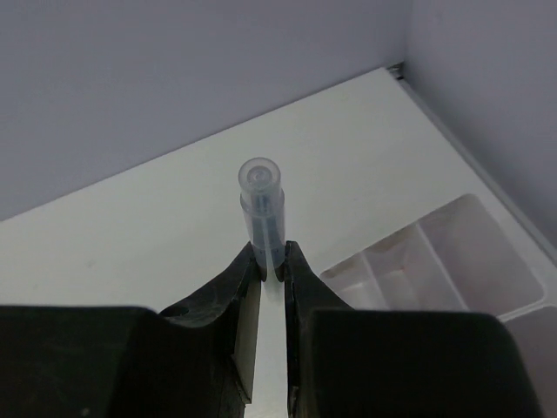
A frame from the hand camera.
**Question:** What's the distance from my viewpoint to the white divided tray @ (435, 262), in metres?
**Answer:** The depth is 0.27 m.

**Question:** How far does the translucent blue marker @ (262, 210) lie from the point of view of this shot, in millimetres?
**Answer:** Maybe 116 mm.

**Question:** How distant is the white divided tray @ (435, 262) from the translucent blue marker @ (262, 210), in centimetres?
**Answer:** About 21 cm apart.

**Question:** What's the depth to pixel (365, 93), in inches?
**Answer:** The depth is 21 in.

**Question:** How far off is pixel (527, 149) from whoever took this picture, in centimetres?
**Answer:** Its depth is about 38 cm.

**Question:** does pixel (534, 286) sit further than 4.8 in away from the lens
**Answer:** yes

